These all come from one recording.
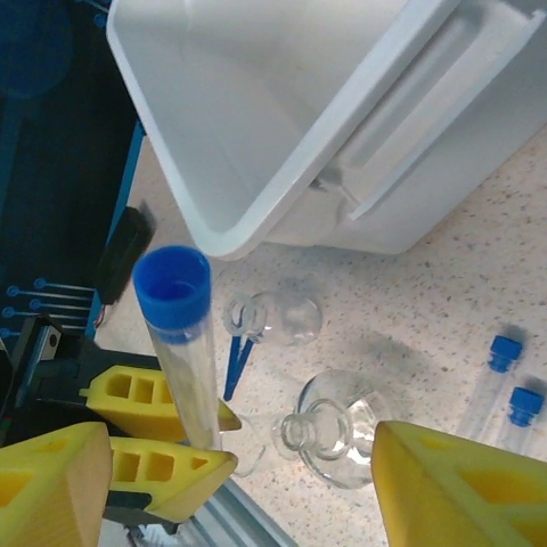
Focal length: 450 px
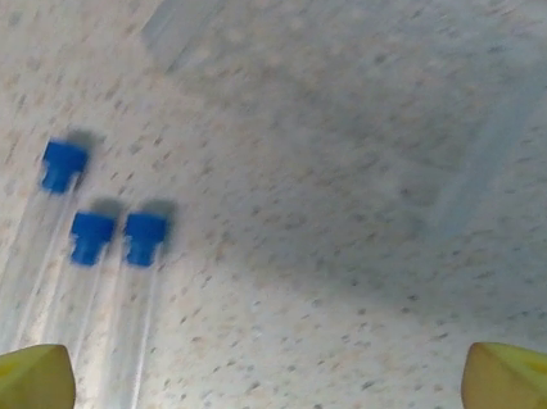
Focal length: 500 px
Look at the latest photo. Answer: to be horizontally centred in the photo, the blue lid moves right.
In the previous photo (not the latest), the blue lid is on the right.
